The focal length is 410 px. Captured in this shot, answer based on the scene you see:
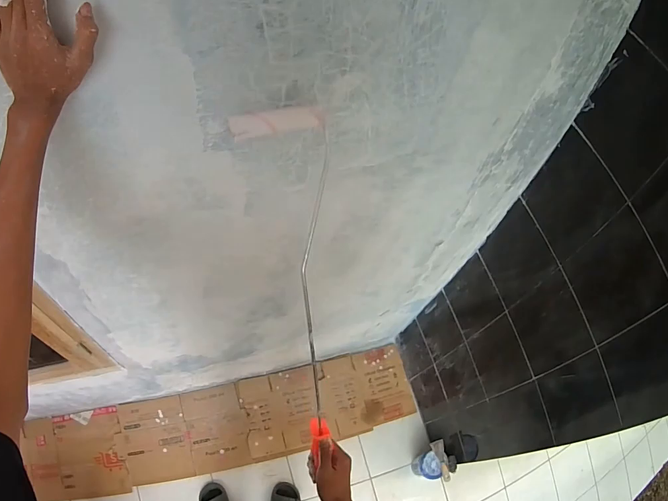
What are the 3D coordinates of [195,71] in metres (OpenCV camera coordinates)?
(-0.132, -0.186, 0.369)

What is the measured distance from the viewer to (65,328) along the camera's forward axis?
2.396 ft

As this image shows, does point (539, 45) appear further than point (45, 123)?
Yes

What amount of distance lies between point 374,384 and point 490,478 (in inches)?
28.39

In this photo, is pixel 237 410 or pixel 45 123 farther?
pixel 237 410

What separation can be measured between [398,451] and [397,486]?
0.149 m

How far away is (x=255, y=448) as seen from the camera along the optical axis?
1.414 m

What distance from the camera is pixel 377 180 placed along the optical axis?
0.672m

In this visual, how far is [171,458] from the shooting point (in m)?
1.317

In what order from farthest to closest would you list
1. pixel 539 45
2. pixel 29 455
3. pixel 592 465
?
pixel 592 465 > pixel 29 455 > pixel 539 45

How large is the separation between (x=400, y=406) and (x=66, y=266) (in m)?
1.432

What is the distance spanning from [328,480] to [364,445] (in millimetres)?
1056

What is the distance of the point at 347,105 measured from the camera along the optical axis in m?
0.500

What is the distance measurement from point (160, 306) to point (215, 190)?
36.0 cm

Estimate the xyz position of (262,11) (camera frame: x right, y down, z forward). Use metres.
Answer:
(-0.057, -0.232, 0.341)

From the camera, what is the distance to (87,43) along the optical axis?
246mm

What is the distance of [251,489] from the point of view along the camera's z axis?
131.3 centimetres

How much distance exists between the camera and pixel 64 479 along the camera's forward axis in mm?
1168

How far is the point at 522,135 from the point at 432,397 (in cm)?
113.8

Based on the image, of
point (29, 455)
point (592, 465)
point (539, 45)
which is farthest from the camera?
point (592, 465)

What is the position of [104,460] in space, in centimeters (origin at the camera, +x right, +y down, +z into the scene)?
(-86.1, 82.6, 124.7)

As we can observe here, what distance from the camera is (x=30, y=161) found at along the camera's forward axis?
26.2cm

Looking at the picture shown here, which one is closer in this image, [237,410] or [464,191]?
[464,191]
